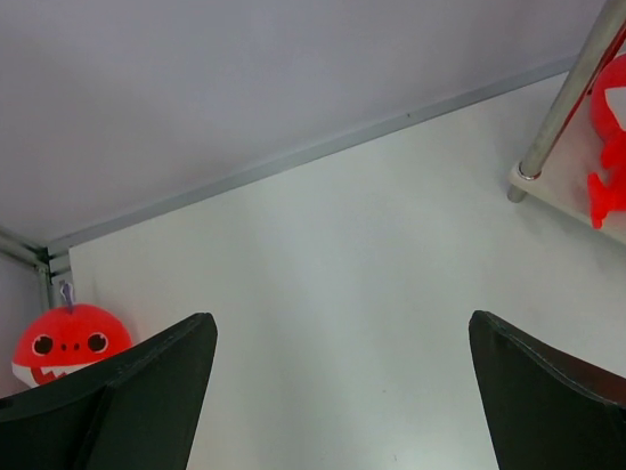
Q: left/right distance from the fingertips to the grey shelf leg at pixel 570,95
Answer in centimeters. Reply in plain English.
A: I need to move sideways to line up with the grey shelf leg at pixel 570,95, and the move is 22.2 centimeters to the right.
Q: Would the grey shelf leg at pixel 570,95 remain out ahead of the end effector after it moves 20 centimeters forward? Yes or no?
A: Yes.
